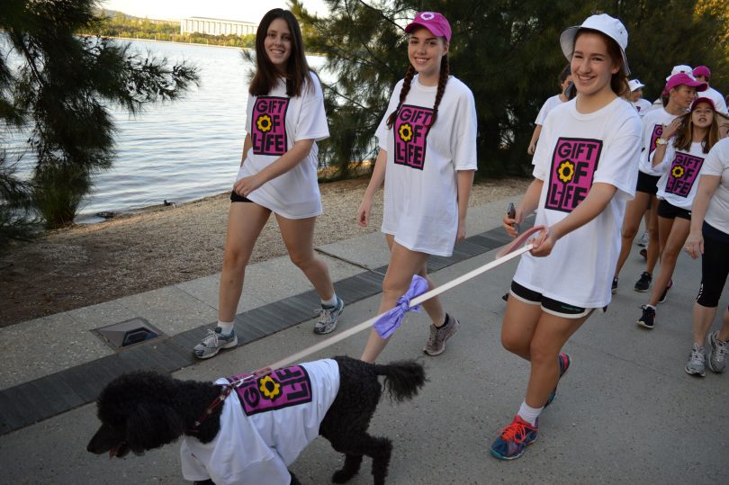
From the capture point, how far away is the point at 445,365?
3840 mm

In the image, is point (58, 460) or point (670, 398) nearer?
point (58, 460)

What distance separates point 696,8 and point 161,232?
17.3 metres

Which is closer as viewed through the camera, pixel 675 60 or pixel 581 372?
pixel 581 372

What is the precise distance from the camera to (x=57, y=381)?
3.30m

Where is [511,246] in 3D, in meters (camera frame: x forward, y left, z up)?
(2.78, -0.72, -0.02)

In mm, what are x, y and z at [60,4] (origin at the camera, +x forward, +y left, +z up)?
(5863, 3124, 2444)

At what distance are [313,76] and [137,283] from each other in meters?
2.63

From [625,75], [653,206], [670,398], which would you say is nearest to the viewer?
[625,75]

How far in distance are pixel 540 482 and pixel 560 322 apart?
80cm

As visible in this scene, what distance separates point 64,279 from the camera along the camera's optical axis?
5234mm

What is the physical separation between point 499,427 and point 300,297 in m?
2.10

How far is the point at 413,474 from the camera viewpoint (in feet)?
9.21

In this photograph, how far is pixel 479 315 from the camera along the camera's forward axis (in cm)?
468

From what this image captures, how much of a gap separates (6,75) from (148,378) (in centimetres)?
477

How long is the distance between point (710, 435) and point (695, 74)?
434 centimetres

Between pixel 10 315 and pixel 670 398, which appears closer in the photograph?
pixel 670 398

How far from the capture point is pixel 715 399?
3627 mm

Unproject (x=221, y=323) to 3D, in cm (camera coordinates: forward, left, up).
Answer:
(379, 95, -54)

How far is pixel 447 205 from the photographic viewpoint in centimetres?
337

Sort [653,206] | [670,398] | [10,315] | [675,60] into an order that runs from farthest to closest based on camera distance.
[675,60] > [653,206] > [10,315] > [670,398]

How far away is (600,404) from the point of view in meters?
3.51

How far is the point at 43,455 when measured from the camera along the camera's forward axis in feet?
8.95
